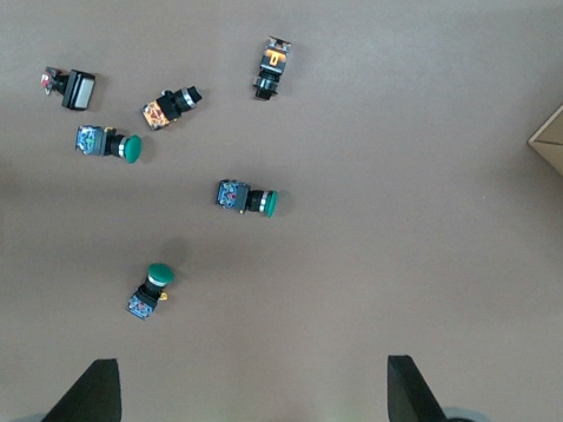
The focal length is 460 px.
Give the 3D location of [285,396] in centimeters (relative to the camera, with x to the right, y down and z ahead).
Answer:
(0.6, 28.8, 71.3)

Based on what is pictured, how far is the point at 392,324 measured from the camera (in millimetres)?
682

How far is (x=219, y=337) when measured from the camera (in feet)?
2.273

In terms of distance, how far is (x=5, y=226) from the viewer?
0.661m

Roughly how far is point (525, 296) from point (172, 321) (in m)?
0.524

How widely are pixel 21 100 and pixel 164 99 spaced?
0.676 ft

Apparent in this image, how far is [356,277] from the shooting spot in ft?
2.184

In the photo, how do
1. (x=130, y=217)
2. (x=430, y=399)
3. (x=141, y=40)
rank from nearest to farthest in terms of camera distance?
(x=430, y=399)
(x=141, y=40)
(x=130, y=217)

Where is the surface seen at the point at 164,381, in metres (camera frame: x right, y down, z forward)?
(-0.182, 0.264, 0.713)

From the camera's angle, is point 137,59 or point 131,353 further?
point 131,353

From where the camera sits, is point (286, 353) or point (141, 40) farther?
point (286, 353)

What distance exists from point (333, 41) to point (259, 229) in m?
0.274

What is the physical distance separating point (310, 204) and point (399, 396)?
0.511 m

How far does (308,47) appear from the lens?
1.949 ft

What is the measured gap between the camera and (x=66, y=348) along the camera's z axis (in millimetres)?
704

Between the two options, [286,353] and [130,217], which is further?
[286,353]

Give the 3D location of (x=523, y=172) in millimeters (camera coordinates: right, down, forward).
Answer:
(335, -53, 625)

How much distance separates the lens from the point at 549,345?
2.242 feet

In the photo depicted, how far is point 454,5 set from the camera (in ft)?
1.894

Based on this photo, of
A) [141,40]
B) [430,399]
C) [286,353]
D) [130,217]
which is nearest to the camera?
[430,399]

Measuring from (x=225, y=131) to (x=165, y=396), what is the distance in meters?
0.424

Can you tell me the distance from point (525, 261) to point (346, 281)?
26.0 centimetres

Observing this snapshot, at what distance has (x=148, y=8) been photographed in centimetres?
58.8
